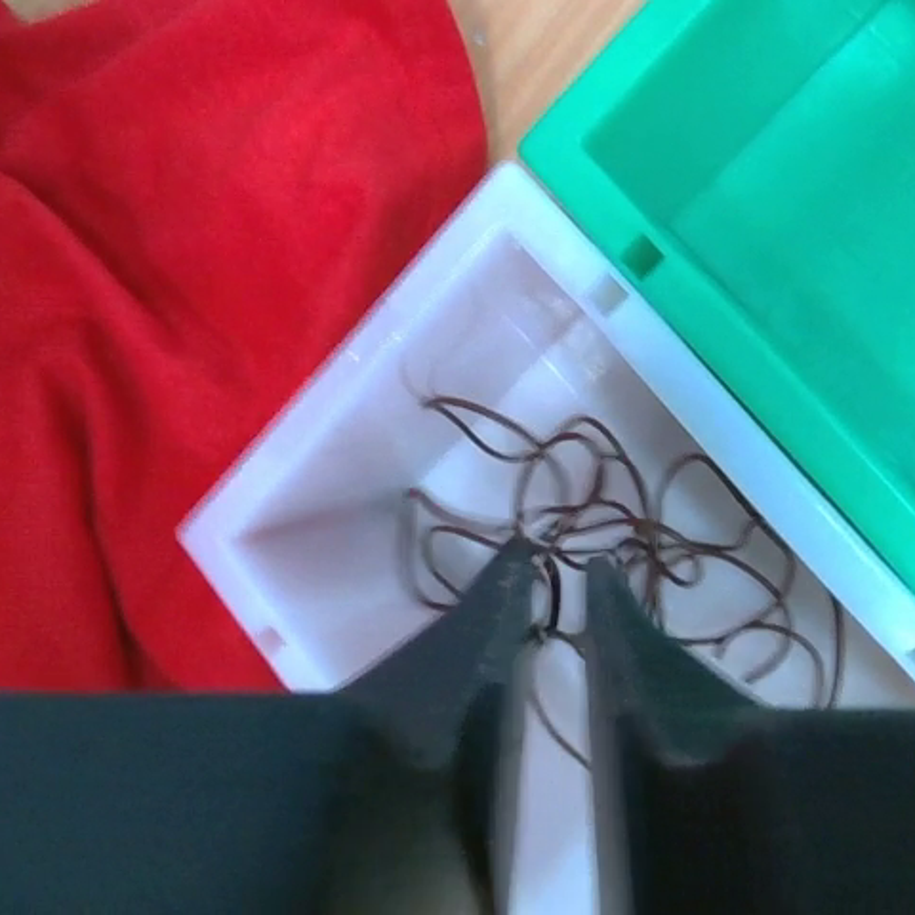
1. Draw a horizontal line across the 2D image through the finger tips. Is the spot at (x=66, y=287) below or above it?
above
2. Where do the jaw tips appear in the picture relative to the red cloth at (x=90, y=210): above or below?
below
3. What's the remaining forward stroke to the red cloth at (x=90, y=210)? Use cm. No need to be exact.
approx. 14 centimetres
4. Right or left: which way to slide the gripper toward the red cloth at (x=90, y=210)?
left
